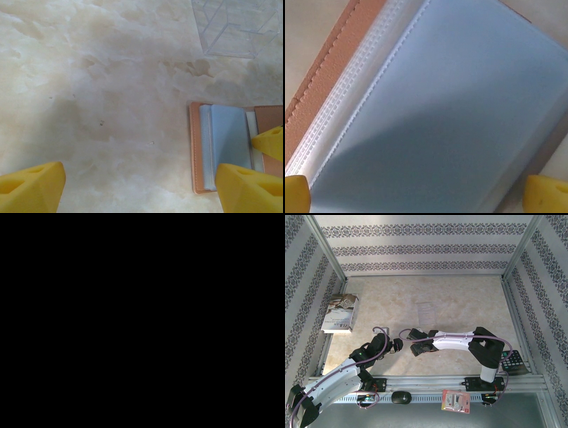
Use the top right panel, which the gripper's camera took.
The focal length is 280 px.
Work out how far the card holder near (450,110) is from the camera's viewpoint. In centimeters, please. Somewhere near 9.2 centimeters.
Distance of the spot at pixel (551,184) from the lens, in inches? The camera is 3.3 inches from the spot at pixel (551,184).
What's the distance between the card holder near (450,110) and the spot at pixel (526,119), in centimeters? roughly 2.6 centimeters
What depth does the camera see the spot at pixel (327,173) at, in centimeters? 9.4 centimeters.
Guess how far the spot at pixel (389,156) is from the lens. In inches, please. That's 3.7 inches.
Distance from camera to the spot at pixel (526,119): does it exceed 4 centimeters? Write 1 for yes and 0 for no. 1
